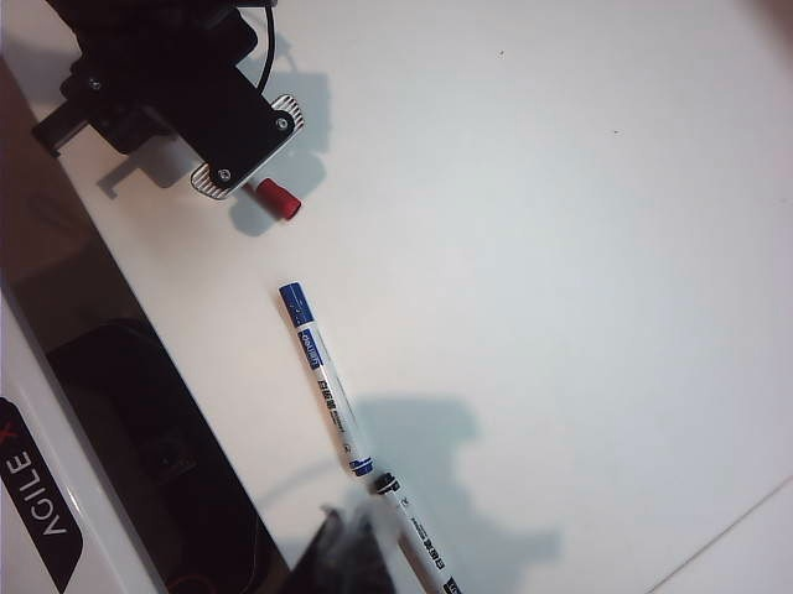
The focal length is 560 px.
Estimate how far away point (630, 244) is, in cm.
46.4
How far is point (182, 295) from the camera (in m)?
0.405
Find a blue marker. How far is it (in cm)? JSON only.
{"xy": [317, 358], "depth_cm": 39.7}
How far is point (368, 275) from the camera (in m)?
0.428
